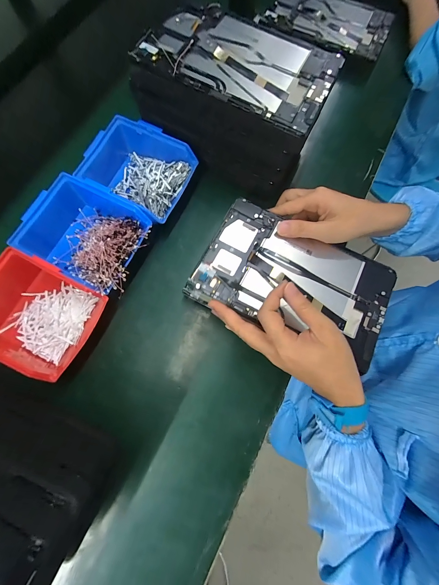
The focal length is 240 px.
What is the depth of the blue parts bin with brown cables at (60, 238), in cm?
34.3
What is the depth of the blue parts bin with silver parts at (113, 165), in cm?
37.7
